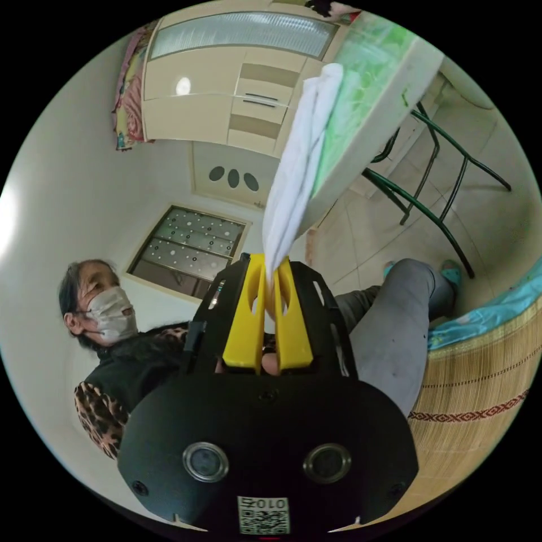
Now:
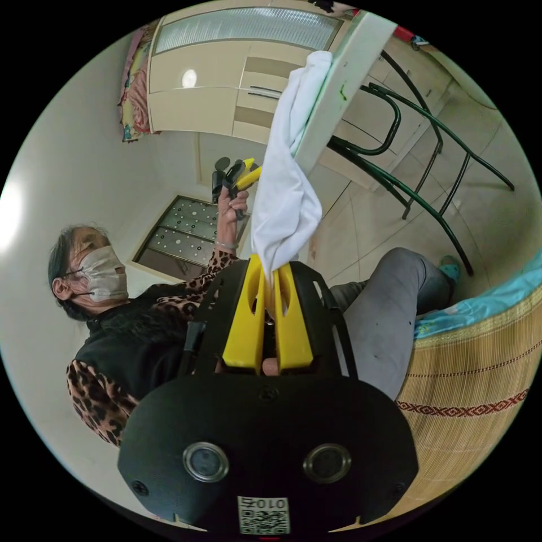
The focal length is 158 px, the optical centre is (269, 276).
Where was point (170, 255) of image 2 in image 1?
[165, 266]
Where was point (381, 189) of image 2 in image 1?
[378, 196]
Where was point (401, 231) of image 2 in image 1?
[399, 236]
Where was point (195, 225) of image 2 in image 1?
[190, 235]
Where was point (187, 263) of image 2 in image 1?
[182, 275]
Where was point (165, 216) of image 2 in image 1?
[159, 227]
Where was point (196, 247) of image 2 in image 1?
[191, 258]
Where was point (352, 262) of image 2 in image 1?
[350, 270]
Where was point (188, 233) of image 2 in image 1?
[183, 244]
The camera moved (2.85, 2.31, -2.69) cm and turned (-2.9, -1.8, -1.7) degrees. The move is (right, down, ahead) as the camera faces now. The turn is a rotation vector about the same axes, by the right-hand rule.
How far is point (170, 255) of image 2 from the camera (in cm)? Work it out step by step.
In image 1: (165, 266)
Lens distortion: too large to triangulate
Depth by eye ≈ 206.1 cm
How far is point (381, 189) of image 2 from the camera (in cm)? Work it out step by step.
In image 1: (378, 196)
Lens distortion: too large to triangulate
Depth by eye ≈ 115.2 cm
